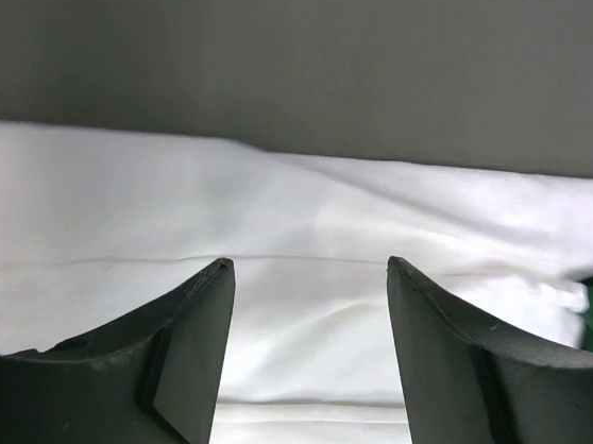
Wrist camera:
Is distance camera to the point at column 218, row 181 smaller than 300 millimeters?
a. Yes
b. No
a. Yes
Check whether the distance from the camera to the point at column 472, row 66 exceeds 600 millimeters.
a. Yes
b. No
b. No
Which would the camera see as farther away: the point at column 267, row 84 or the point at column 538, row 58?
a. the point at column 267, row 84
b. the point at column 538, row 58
b. the point at column 538, row 58
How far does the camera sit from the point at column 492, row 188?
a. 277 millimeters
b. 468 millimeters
a. 277 millimeters
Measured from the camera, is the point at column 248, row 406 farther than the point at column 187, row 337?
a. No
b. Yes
b. Yes
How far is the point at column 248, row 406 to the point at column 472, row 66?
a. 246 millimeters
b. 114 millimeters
a. 246 millimeters
